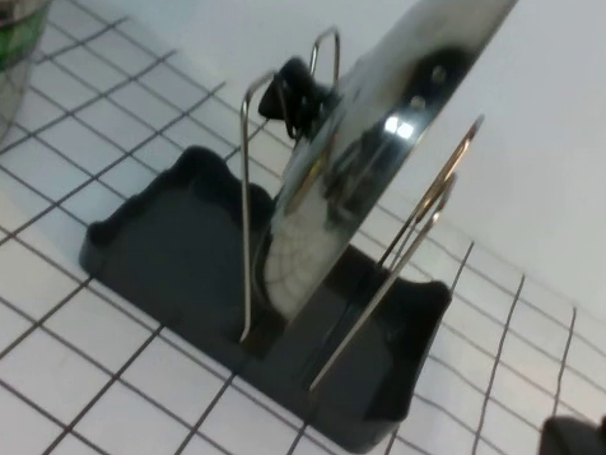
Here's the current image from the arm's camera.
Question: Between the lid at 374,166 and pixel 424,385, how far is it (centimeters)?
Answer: 23.2 cm

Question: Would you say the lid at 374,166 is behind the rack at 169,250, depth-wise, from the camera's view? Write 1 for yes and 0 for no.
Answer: 0

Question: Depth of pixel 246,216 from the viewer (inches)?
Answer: 15.1 in

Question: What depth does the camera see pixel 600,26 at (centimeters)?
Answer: 54.4 cm

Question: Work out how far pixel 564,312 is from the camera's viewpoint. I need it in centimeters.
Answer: 64.4 cm

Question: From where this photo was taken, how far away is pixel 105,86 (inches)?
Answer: 22.9 in

